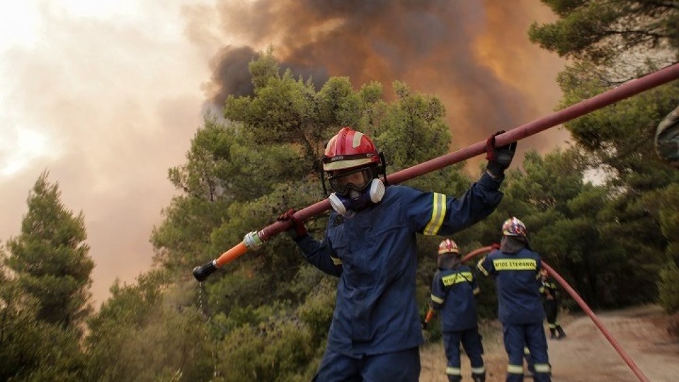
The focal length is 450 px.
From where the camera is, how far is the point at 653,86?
265cm

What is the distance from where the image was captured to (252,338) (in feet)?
18.7

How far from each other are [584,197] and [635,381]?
44.5 feet

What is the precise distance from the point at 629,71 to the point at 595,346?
6051 mm

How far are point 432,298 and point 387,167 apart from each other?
4.58m

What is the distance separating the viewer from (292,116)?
1299cm

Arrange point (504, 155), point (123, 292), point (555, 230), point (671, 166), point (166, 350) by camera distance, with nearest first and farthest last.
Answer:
point (671, 166) → point (504, 155) → point (166, 350) → point (123, 292) → point (555, 230)

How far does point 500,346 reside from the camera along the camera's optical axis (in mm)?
11898

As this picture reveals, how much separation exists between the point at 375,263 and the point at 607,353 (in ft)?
28.2

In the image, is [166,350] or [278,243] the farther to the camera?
[278,243]

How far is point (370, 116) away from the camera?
13047mm

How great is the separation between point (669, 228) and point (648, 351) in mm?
3064

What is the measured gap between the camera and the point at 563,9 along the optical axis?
29.7 ft

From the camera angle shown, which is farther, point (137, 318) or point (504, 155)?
point (137, 318)

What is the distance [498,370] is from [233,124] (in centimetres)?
1443

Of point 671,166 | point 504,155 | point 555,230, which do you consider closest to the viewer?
point 671,166

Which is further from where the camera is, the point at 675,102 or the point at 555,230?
the point at 555,230

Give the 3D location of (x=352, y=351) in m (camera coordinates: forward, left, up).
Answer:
(2.74, -0.08, -0.98)

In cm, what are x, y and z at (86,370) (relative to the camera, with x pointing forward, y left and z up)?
(352, 198, -140)

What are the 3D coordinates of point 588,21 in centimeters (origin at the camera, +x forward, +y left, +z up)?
(822, -455, 310)

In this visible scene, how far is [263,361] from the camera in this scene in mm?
5258

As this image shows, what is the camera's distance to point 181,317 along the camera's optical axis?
4.80m

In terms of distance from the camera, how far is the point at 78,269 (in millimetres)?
17219
